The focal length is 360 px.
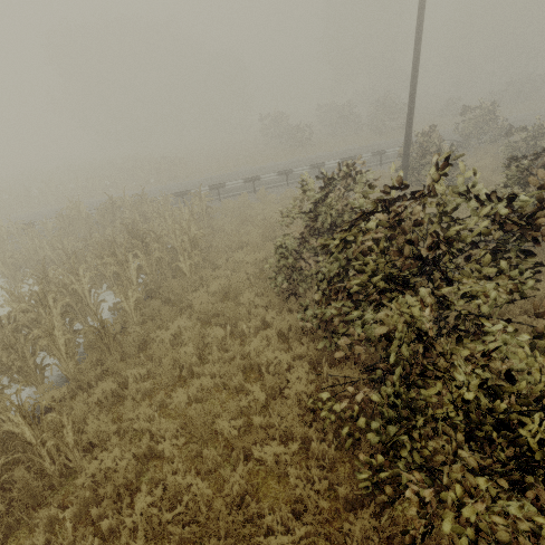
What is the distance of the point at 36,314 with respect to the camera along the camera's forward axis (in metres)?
7.68

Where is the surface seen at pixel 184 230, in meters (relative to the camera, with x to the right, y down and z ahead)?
(-2.80, -1.32, 11.10)

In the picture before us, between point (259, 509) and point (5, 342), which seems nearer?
point (259, 509)

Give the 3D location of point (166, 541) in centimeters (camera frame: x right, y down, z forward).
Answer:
(-138, 349, 451)

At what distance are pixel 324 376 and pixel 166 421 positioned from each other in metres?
2.88

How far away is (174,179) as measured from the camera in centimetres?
2835

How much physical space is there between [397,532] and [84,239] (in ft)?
42.2

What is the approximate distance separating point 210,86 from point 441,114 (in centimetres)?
3266

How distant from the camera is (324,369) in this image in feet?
21.6

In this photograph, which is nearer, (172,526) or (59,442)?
(172,526)

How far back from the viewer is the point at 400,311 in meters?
4.15

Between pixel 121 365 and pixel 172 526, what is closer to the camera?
pixel 172 526

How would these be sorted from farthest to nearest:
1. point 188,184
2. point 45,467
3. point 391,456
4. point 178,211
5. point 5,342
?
1. point 188,184
2. point 178,211
3. point 5,342
4. point 45,467
5. point 391,456

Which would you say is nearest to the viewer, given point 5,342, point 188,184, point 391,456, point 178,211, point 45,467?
point 391,456

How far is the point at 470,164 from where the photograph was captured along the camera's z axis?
19538 mm

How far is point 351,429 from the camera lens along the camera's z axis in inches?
226

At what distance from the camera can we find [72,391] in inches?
278
